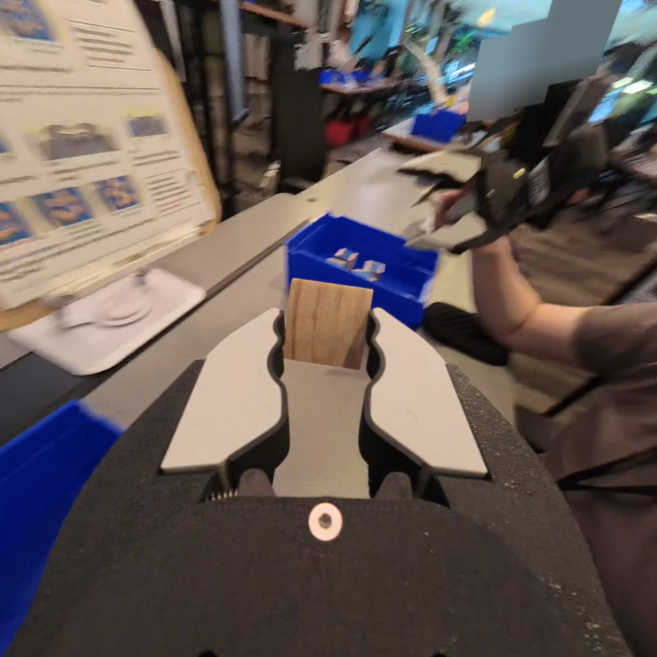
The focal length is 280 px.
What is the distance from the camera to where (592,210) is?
154.97 inches

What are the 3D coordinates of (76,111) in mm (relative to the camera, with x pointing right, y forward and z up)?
(-259, 282, 223)

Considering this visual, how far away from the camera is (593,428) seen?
39.4 centimetres

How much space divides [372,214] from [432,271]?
0.491m

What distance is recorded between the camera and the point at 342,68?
3.932 m

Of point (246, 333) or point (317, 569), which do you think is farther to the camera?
point (246, 333)

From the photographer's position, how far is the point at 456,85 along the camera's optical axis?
4.297m

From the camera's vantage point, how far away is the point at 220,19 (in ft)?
2.268

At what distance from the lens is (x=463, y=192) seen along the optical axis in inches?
13.78

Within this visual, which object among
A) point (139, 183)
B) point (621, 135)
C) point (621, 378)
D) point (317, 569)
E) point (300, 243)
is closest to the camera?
point (317, 569)

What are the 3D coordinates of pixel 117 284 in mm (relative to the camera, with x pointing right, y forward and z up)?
(-376, 492, 78)

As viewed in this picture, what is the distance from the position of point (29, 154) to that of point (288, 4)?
10.691ft

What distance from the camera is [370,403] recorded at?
3.06 inches

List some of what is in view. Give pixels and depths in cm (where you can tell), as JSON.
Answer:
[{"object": "white tray", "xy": [117, 320], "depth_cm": 44.0}, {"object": "wooden cube", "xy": [325, 321], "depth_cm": 12.8}, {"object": "printed poster board", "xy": [89, 142], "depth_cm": 29.5}, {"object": "blue bin", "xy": [359, 270]}, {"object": "grey table", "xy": [188, 342], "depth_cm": 44.5}]

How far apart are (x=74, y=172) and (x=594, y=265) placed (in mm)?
3933

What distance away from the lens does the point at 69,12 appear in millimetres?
274

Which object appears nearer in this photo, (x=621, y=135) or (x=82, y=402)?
(x=82, y=402)

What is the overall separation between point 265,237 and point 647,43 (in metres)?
7.155
